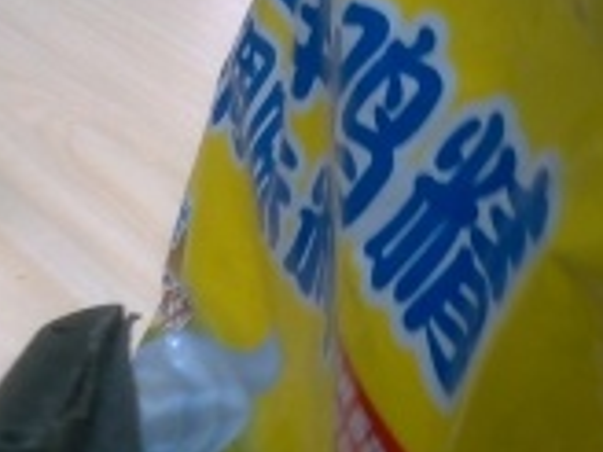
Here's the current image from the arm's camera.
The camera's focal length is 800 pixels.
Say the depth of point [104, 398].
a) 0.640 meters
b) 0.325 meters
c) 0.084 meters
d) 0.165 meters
c
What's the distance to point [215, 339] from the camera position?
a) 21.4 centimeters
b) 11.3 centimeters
b
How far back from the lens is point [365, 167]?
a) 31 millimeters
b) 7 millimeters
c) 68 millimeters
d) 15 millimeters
c
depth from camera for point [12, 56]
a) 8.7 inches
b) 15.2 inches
b
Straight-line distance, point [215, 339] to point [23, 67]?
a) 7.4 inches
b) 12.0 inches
b
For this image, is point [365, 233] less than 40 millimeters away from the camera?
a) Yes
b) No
b
